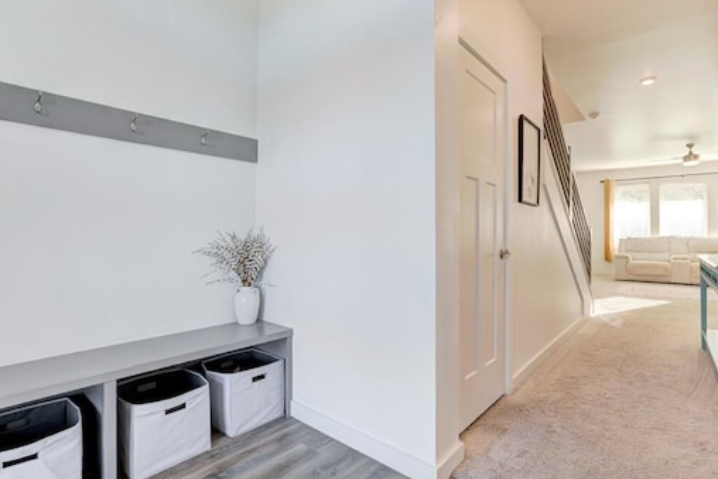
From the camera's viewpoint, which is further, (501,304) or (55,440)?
(501,304)

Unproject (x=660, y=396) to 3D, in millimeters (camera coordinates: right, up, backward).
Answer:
(1857, -964, -2241)

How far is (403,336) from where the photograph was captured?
163 cm

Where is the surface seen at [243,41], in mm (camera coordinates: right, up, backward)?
(-703, 1225, -2433)

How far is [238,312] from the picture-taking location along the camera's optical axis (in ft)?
7.44

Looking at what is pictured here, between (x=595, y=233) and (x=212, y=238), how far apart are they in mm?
9710

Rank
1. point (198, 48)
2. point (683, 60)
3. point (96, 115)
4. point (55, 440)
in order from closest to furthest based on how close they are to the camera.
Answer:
point (55, 440), point (96, 115), point (198, 48), point (683, 60)

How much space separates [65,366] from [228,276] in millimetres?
873

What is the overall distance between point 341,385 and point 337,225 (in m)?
0.79

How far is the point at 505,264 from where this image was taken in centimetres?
232

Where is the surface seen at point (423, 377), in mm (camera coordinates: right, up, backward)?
(268, -567, -1558)

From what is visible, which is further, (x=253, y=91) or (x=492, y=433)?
(x=253, y=91)

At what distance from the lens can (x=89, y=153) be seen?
1871mm

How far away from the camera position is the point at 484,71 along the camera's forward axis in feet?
6.94

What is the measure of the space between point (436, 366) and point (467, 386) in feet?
1.77

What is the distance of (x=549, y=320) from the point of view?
10.5 feet

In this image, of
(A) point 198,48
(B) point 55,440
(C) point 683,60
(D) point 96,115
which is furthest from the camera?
(C) point 683,60

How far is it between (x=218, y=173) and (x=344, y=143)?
86cm

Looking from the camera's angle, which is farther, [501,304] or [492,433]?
[501,304]

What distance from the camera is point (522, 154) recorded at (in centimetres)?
251

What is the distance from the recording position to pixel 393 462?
1642 mm

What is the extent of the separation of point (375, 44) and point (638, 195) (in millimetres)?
9348

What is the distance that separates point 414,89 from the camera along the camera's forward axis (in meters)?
1.59
